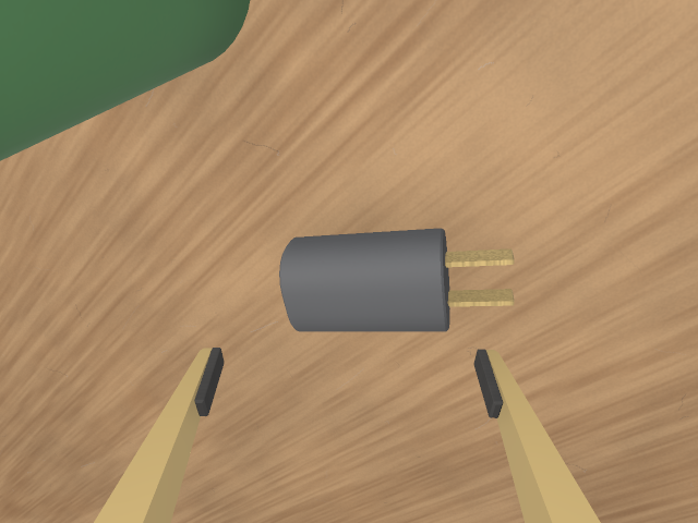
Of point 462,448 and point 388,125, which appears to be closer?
point 388,125

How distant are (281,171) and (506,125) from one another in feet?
0.21

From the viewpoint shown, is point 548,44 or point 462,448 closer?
point 548,44

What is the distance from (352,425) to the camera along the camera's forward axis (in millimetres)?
181

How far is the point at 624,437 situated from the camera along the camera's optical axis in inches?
6.07

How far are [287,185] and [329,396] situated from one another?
0.09 m

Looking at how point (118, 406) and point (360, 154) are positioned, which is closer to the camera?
point (360, 154)

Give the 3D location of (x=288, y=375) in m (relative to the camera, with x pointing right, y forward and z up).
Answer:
(-0.024, 0.175, -0.045)

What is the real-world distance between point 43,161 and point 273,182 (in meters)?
0.08

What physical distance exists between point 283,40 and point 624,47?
0.08 metres

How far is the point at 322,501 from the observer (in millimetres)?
210

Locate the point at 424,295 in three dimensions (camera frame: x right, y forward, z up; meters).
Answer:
(0.020, 0.116, -0.009)

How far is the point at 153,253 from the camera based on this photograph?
0.527 ft

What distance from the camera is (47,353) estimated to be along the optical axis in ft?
0.66

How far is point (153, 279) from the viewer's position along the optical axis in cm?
16.7

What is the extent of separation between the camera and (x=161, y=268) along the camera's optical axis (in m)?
0.16

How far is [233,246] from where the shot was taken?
152mm
